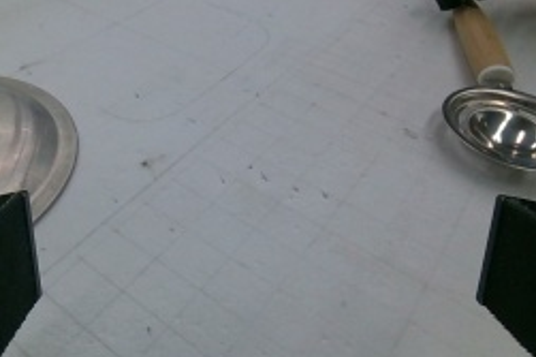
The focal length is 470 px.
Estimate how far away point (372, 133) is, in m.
0.257
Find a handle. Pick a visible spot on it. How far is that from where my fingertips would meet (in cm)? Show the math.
Where the fingertips would meet: pixel (251, 216), depth ≈ 11.4 cm
Handle: pixel (479, 41), depth ≈ 30.5 cm
Ahead = object depth − fingertip depth = 30.5 − 11.4 = 19.1 cm
Right of the fingertips ≈ 16.8 cm
Down from the fingertips ≈ -10.3 cm
Straight-line distance = √(ahead² + right² + down²) = √(19.1² + 16.8² + (-10.3)²) = 27.4 cm
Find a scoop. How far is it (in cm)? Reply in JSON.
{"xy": [511, 127], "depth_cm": 25.3}
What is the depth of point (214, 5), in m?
0.359
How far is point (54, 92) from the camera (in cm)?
27.0
